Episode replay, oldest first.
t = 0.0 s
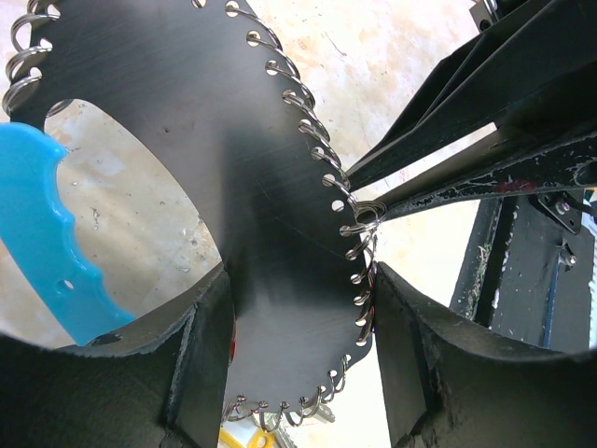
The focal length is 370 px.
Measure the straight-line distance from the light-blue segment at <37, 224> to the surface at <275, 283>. 0.084 metres
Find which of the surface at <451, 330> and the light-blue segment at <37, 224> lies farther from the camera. The light-blue segment at <37, 224>
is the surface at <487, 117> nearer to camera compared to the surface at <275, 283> Yes
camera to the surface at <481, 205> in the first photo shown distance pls 0.353 metres
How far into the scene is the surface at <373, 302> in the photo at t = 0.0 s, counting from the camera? 0.136 metres
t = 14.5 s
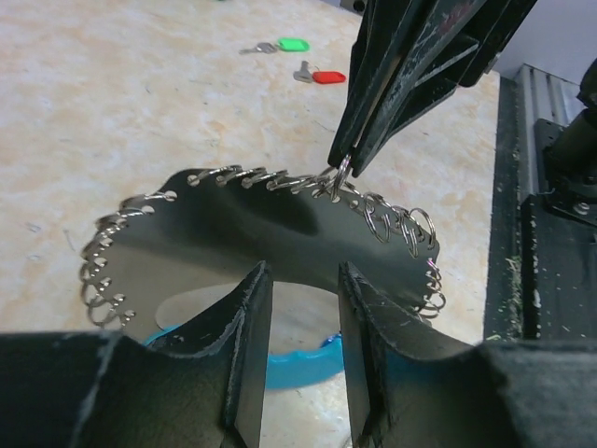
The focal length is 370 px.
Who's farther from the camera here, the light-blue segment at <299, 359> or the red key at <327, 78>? The red key
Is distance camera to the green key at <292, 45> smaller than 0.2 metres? No
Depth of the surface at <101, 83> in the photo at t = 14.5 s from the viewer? 0.353 metres
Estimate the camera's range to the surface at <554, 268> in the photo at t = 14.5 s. 0.321 metres
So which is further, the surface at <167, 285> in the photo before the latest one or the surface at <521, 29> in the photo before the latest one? The surface at <167, 285> in the photo before the latest one
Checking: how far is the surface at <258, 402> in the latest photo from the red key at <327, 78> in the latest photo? 0.423 metres
